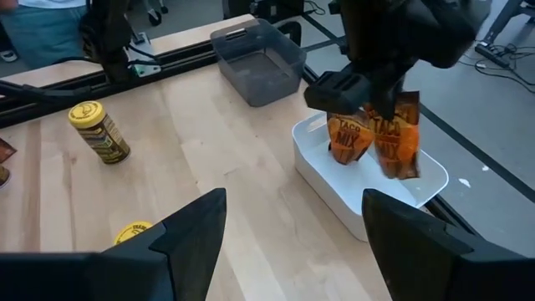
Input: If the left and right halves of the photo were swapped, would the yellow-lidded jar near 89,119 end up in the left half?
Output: no
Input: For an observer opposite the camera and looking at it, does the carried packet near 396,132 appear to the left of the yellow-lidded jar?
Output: yes
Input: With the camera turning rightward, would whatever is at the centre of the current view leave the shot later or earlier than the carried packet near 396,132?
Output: earlier
